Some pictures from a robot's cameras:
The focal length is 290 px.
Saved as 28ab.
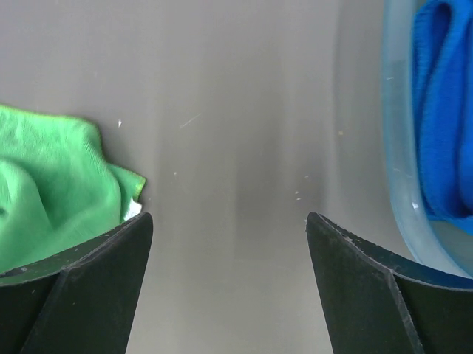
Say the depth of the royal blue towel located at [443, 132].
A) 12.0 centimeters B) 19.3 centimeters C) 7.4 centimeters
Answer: B
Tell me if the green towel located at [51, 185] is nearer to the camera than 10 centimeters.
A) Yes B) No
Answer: B
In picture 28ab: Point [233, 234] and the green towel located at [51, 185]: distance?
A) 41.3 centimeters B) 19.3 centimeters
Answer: B
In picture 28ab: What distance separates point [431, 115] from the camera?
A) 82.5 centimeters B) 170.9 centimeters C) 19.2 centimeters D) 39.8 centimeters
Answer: C
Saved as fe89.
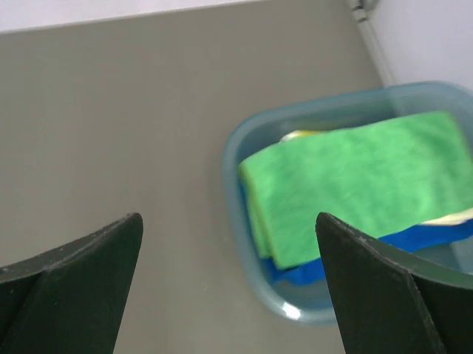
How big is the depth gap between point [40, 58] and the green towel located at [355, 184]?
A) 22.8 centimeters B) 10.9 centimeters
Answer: B
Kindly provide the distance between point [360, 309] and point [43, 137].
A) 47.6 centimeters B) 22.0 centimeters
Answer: A
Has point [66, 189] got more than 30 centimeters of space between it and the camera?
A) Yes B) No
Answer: A
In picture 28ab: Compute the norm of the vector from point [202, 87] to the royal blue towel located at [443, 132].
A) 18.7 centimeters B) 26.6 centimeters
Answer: A
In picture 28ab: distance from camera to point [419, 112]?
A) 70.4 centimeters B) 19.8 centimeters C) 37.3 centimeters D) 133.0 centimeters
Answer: B
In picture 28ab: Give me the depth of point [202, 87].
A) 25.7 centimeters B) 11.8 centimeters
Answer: A
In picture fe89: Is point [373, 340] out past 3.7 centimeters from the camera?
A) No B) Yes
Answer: B
